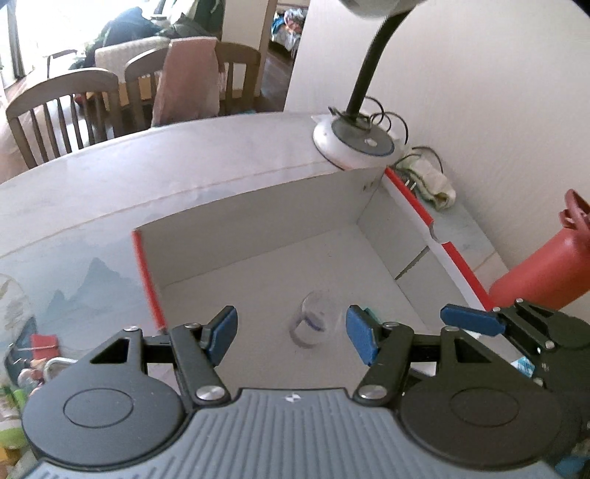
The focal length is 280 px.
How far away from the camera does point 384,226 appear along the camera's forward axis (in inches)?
12.96

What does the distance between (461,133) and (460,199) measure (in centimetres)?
15.0

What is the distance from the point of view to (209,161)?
0.398 m

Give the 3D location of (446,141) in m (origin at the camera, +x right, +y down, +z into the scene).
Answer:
(0.344, -0.234, 0.514)

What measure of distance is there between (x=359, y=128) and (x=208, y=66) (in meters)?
0.572

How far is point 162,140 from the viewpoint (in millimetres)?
406

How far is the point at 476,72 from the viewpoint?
1.243 ft

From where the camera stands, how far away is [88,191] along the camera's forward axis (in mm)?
323

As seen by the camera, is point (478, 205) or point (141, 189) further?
point (478, 205)

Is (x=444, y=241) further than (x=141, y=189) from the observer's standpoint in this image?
Yes

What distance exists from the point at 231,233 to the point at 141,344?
187 millimetres

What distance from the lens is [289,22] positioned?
7.845 ft

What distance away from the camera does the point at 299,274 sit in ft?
1.047

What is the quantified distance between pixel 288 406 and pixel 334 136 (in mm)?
461

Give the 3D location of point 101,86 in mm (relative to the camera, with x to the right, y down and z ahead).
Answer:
(-542, -457, 547)

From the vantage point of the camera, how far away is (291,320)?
28.7 cm

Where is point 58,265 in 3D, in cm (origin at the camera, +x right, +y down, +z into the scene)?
(-29.3, 2.3, 25.5)

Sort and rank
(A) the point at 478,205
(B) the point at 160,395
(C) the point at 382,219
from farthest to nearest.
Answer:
(A) the point at 478,205 > (C) the point at 382,219 > (B) the point at 160,395

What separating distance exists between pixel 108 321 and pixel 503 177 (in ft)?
2.228

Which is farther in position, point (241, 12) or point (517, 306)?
point (241, 12)

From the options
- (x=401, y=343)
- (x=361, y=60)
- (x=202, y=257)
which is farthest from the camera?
(x=361, y=60)

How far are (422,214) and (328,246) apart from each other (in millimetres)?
125

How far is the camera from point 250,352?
25.9 cm
